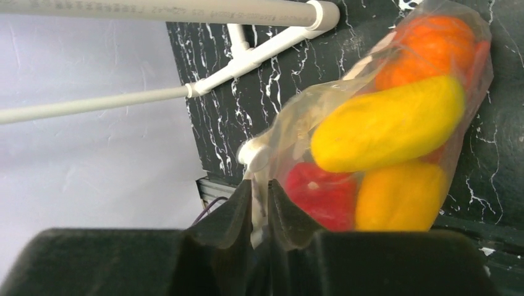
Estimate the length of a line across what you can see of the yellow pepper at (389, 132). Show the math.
Physical size ~ 5.4 cm
Opposite edges: (380, 91), (397, 162)
Size in pixels = sqrt((397 - 380)**2 + (162 - 91)**2) = 73 px
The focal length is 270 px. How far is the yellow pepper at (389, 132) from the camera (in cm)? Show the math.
Distance = focal length * physical size / size in pixels = 270 * 5.4 / 73 = 20.0 cm
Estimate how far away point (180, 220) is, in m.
0.794
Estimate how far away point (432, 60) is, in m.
0.208
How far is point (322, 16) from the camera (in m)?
0.311
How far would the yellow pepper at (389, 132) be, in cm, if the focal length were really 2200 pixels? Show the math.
Distance = focal length * physical size / size in pixels = 2200 * 5.4 / 73 = 162.7 cm
